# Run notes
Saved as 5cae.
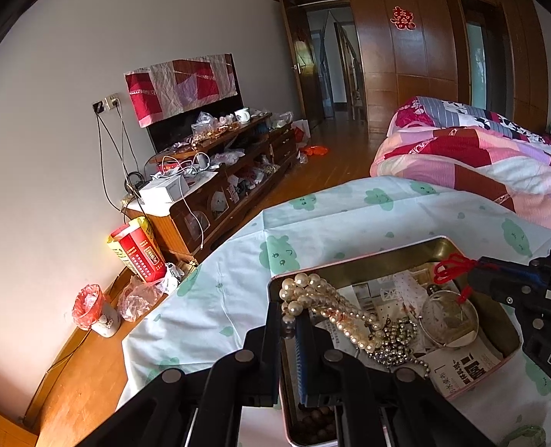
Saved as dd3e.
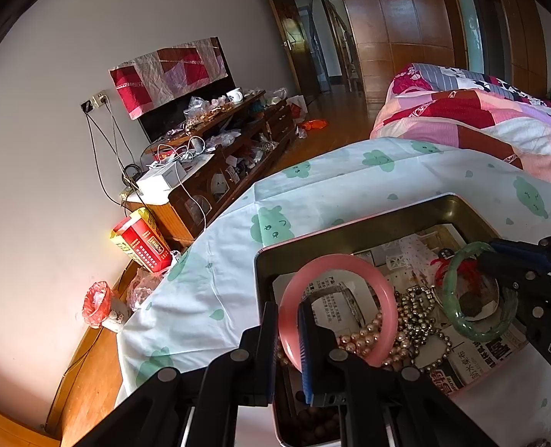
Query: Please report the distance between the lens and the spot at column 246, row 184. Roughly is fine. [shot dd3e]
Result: 1478 millimeters
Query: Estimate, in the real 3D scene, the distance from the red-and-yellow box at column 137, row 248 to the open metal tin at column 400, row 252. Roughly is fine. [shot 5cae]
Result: 1192 millimeters
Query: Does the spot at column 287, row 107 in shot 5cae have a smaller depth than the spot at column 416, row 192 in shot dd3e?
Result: Nope
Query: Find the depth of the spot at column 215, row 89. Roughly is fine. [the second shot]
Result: 1482 millimeters
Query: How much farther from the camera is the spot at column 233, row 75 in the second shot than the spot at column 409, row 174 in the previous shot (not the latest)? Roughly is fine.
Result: 1177 millimeters
